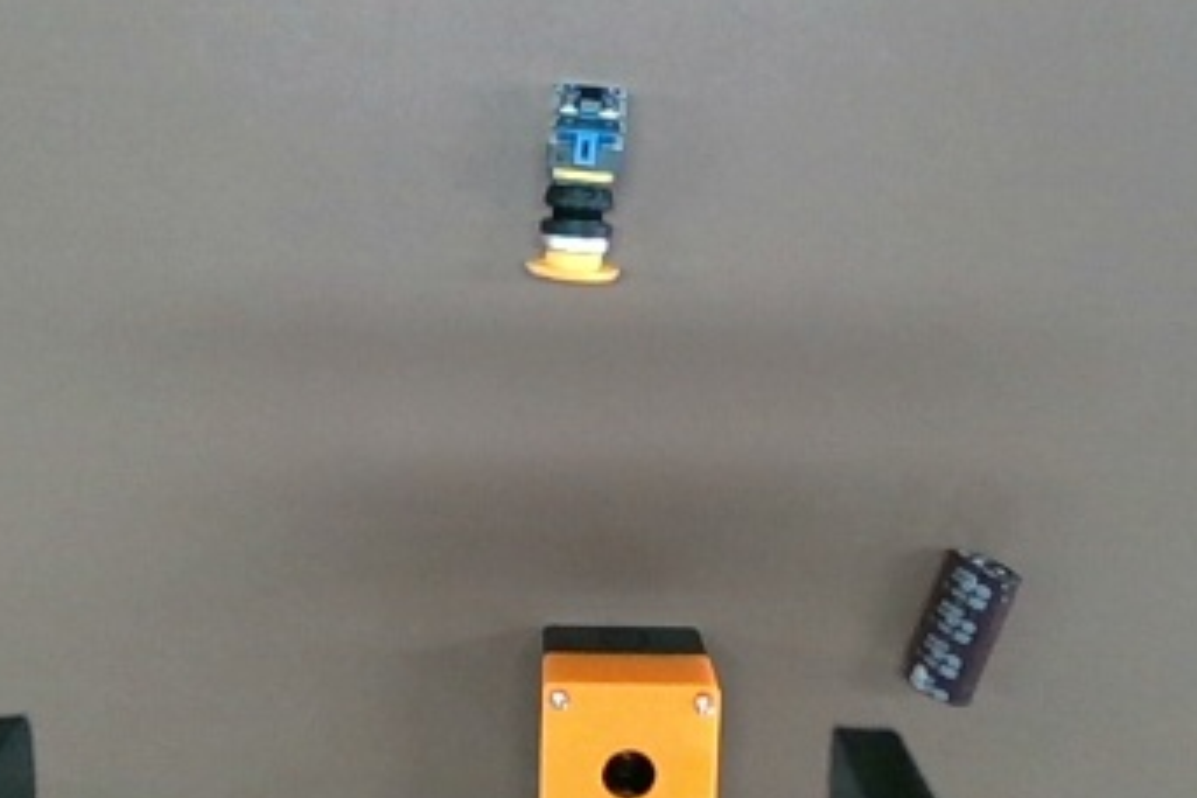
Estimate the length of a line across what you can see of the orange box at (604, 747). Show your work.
True size ≈ 7.3 cm
Edges: (540, 747), (719, 747)
Apparent size = 719 - 540 = 179 px
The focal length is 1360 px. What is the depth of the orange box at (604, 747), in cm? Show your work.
Depth = focal length · true size / apparent size = 1360 · 7.3 / 179 = 55.5 cm
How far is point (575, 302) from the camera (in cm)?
58.8
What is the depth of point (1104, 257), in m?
0.586
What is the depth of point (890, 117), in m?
0.578
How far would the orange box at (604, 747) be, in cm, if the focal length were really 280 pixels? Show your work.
Depth = focal length · true size / apparent size = 280 · 7.3 / 179 = 11.4 cm
